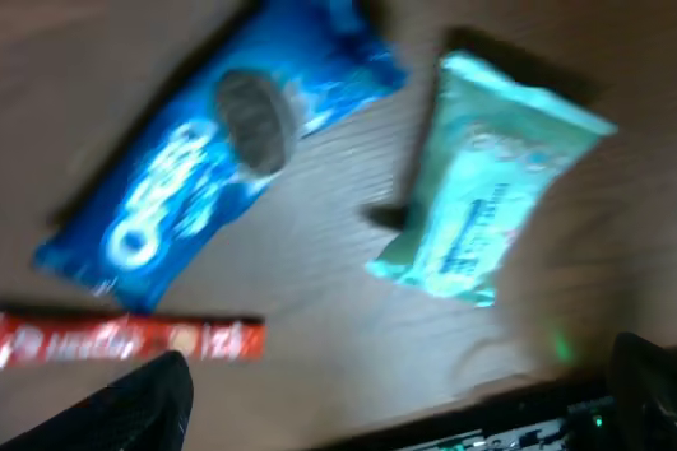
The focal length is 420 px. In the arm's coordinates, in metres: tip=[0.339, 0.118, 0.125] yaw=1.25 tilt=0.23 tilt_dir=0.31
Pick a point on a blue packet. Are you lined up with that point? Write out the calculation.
Blue packet: at (181, 186)
Going straight down, the gripper lands at: (353, 140)
Gap right in the image ≈ -0.077 m
Gap up in the image ≈ -0.008 m
Image right, in the arm's axes = (cos(yaw), sin(yaw)) = (cos(1.25), sin(1.25)) = (0.315, 0.949)
Image up, in the arm's axes = (-sin(yaw), cos(yaw)) = (-0.949, 0.315)
Move = gap right × image right + gap up × image up = -0.077 × (0.315, 0.949) + (-0.008) × (-0.949, 0.315) = (-0.017, -0.076) m
Goal = tip + move = (0.339, 0.118) + (-0.017, -0.076) = (0.322, 0.042) m
Distance to move = √((-0.017)² + (-0.076)²) = 0.078 m
Lined up (within 0.02 m)? 0.078 ≥ 0.02, so no
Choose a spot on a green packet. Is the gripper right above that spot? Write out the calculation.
Green packet: at (513, 134)
Going straight down, the gripper lands at: (353, 140)
Gap right in the image ≈ 0.073 m
Gap up in the image ≈ 0.009 m
Image right, in the arm's axes = (cos(yaw), sin(yaw)) = (cos(1.25), sin(1.25)) = (0.315, 0.949)
Image up, in the arm's axes = (-sin(yaw), cos(yaw)) = (-0.949, 0.315)
Move = gap right × image right + gap up × image up = 0.073 × (0.315, 0.949) + 0.009 × (-0.949, 0.315) = (0.014, 0.072) m
Goal = tip + move = (0.339, 0.118) + (0.014, 0.072) = (0.353, 0.190) m
Distance to move = √(0.014² + 0.072²) = 0.073 m
Lined up (within 0.02 m)? 0.073 ≥ 0.02, so no
